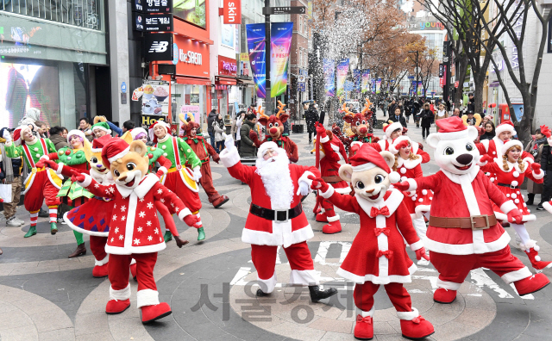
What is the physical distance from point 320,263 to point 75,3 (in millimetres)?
11675

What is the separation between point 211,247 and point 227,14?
22.4 meters

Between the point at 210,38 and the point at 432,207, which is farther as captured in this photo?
the point at 210,38

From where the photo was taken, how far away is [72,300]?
5.77m

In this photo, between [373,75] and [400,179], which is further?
[373,75]

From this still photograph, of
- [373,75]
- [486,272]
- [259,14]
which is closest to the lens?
[486,272]

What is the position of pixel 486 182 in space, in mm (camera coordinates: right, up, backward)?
(2156, -128, -5332)

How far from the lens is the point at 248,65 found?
34.8m

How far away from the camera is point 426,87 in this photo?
66750mm

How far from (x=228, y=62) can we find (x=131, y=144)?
25.5 meters

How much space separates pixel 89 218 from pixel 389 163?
11.8 ft

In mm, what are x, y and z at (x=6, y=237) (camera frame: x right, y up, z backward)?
(-4427, -1098, -8531)

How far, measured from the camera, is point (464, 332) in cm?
482

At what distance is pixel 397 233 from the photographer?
15.4 feet

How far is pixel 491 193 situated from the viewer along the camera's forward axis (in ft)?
17.4

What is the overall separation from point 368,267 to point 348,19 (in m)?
33.5

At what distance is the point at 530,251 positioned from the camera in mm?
6133

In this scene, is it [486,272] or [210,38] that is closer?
[486,272]

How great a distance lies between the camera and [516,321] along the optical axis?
16.7ft

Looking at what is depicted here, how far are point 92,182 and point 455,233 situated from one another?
12.3ft

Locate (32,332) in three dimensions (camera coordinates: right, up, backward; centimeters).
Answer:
(-232, -155, -494)

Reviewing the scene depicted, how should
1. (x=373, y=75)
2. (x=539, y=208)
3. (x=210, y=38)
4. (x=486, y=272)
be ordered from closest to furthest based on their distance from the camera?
1. (x=486, y=272)
2. (x=539, y=208)
3. (x=210, y=38)
4. (x=373, y=75)

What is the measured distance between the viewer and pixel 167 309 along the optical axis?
5.05 m
